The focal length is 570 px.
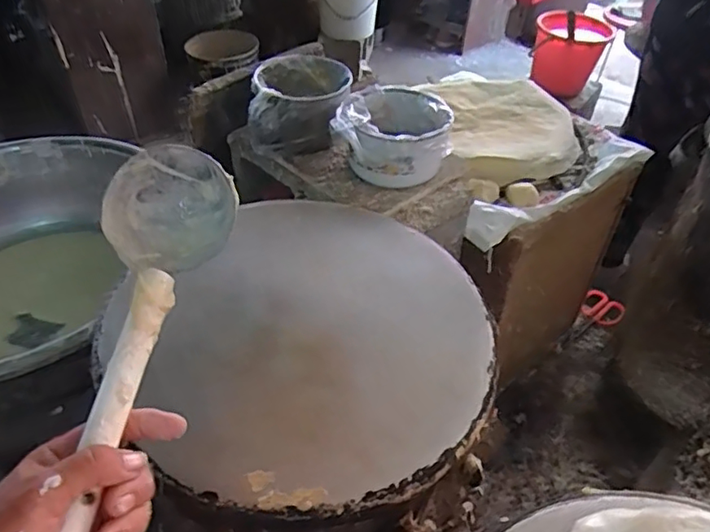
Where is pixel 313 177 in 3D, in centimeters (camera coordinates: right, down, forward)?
(-6.3, -13.2, 85.2)

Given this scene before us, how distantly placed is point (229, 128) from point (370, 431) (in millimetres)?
616

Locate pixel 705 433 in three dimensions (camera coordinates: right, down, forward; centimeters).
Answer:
(57.8, 27.8, 97.2)

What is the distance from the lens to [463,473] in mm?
582

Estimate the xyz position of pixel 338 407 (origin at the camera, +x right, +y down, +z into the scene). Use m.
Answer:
(-0.015, 0.125, 0.503)

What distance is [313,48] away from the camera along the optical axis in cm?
94.2

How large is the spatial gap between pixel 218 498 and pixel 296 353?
14.9 centimetres

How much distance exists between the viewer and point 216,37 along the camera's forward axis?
2.182 meters

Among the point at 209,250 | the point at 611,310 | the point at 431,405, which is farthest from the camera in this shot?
the point at 611,310

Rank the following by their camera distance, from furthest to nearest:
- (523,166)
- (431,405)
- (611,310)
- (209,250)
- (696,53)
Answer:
(611,310) → (696,53) → (523,166) → (431,405) → (209,250)

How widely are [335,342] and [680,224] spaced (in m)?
0.662

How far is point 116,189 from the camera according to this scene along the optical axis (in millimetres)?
394

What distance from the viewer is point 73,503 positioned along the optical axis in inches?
11.38

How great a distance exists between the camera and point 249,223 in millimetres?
669

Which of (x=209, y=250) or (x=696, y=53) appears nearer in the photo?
(x=209, y=250)

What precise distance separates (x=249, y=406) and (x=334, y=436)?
3.11 inches

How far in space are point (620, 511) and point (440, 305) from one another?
23.8 cm

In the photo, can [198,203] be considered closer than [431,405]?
Yes

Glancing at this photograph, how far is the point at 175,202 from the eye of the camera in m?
0.412

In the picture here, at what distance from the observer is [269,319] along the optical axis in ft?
1.857

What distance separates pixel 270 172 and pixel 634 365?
2.367ft

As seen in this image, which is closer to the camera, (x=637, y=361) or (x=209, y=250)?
(x=209, y=250)

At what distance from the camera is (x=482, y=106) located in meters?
1.200
